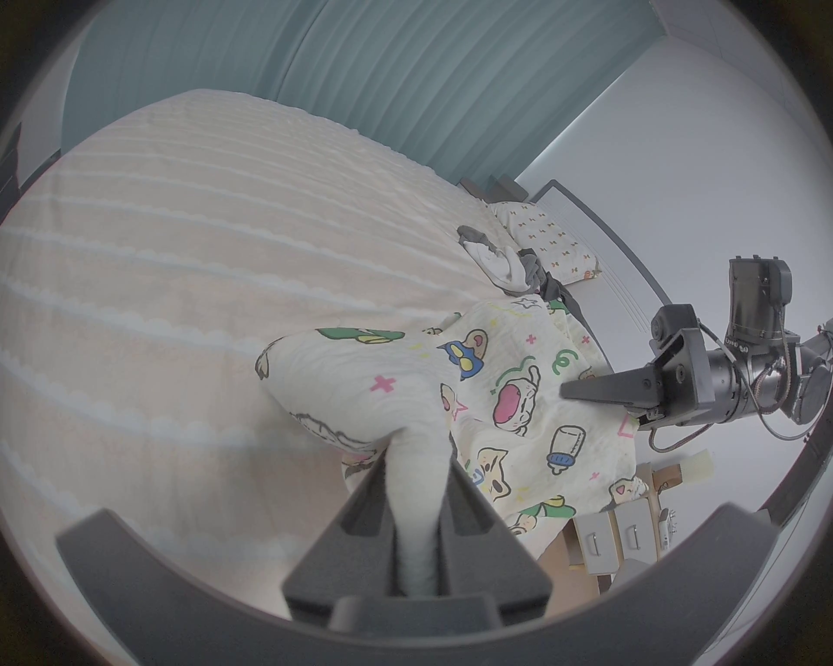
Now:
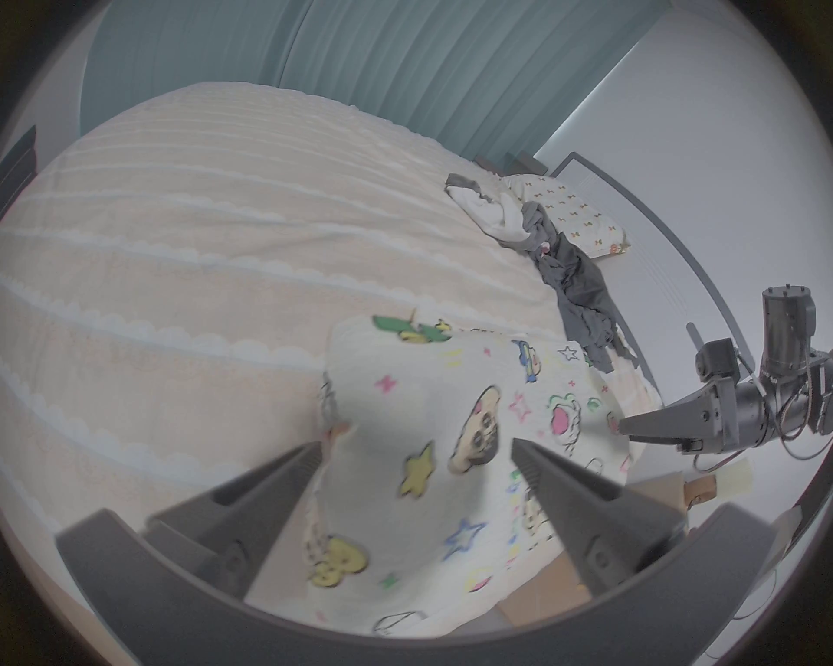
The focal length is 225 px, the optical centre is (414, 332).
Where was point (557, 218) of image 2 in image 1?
[539, 248]
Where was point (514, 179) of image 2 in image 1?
[500, 207]
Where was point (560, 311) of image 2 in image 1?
hidden
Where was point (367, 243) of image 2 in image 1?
[438, 324]
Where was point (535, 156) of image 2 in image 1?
[516, 180]
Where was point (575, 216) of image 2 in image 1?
[554, 245]
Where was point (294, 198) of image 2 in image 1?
[373, 280]
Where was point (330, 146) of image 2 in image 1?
[366, 199]
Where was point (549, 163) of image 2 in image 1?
[529, 188]
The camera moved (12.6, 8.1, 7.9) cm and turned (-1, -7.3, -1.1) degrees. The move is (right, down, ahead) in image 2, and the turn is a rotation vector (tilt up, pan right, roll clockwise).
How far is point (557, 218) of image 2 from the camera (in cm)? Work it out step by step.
In image 1: (539, 248)
Lens distortion: too large to triangulate
Depth by eye ~ 82.7 cm
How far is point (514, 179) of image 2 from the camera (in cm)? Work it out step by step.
In image 1: (500, 207)
Lens distortion: too large to triangulate
Depth by eye ~ 100.7 cm
